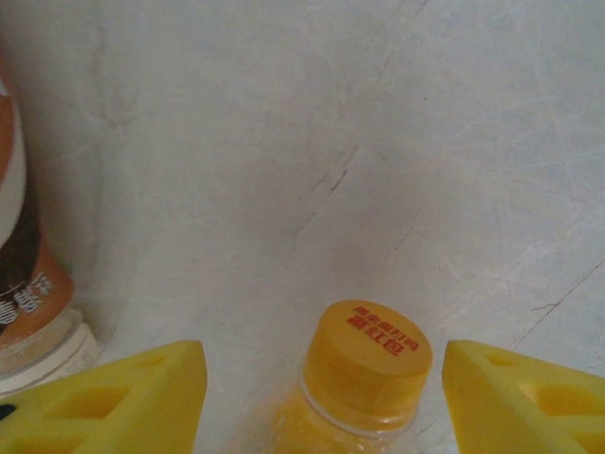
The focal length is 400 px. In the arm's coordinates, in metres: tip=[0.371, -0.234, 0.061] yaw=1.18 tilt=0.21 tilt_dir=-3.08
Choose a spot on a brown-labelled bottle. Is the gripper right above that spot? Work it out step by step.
Brown-labelled bottle: at (26, 270)
Spot straight below the gripper: (324, 361)
Gap right in the picture ≈ -0.086 m
Gap up in the picture ≈ 0.013 m
Picture right, in the arm's axes = (cos(yaw), sin(yaw)) = (cos(1.18), sin(1.18)) = (0.381, 0.925)
Picture up, in the arm's axes = (-sin(yaw), cos(yaw)) = (-0.925, 0.381)
Move = gap right × picture right + gap up × picture up = -0.086 × (0.381, 0.925) + 0.013 × (-0.925, 0.381) = (-0.045, -0.075) m
Goal = tip + move = (0.371, -0.234) + (-0.045, -0.075) = (0.326, -0.309) m
Length of the move = √((-0.045)² + (-0.075)²) = 0.087 m
Lined up (within 0.02 m)? 0.087 ≥ 0.02, so no
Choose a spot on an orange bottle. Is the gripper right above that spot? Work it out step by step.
Orange bottle: at (370, 350)
Spot straight below the gripper: (324, 361)
Gap right in the picture ≈ 0.010 m
Gap up in the picture ≈ 0.002 m
Picture right, in the arm's axes = (cos(yaw), sin(yaw)) = (cos(1.18), sin(1.18)) = (0.381, 0.925)
Picture up, in the arm's axes = (-sin(yaw), cos(yaw)) = (-0.925, 0.381)
Move = gap right × picture right + gap up × picture up = 0.010 × (0.381, 0.925) + 0.002 × (-0.925, 0.381) = (0.002, 0.010) m
Goal = tip + move = (0.371, -0.234) + (0.002, 0.010) = (0.373, -0.224) m
Length of the move = √(0.002² + 0.010²) = 0.010 m
Lined up (within 0.02 m)? 0.010 < 0.02, so yes
